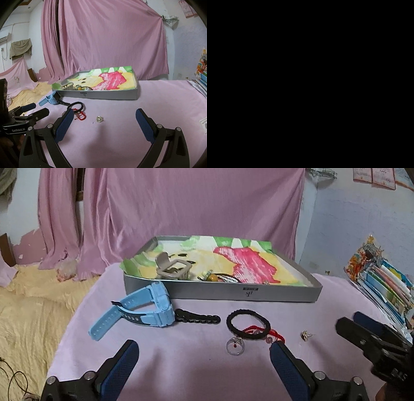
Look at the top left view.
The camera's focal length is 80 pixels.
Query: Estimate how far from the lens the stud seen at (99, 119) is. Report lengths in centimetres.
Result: 16.9 centimetres from the camera.
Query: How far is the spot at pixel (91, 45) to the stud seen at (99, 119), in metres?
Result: ~1.012 metres
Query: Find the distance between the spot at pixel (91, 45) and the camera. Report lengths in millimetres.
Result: 946 millimetres, roughly.
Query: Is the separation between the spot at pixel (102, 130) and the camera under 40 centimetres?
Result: Yes
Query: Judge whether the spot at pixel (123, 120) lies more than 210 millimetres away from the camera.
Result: No
